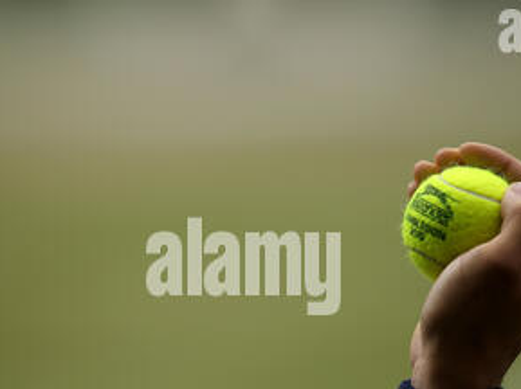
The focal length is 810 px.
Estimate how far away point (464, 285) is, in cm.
33.5
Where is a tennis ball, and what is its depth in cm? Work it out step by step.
Location: (451, 217)
Endpoints: (410, 258), (493, 173)
Apparent size = √((493 - 410)² + (258 - 173)²) = 119 px
Real size ≈ 6.7 cm
Depth = focal length × real size / apparent size = 810 × 6.7 / 119 = 45.6 cm
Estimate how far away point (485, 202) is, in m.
0.445
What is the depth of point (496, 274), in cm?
32.8
